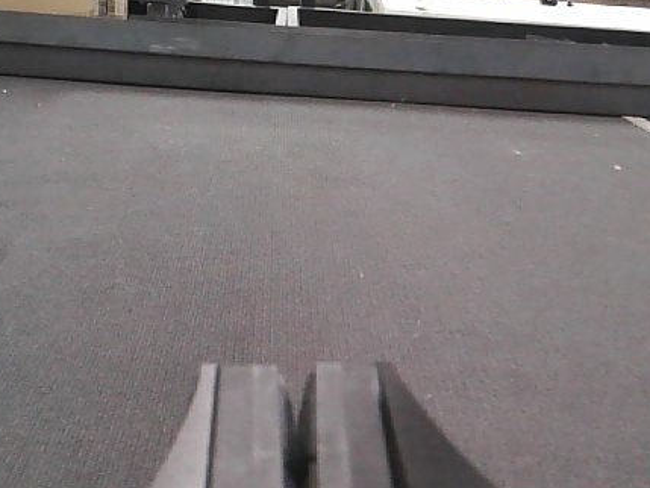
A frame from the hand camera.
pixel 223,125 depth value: 77.5 cm
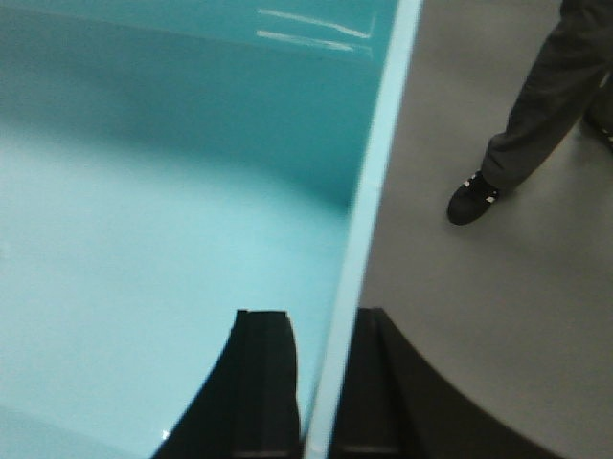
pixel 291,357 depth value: 9.5 cm
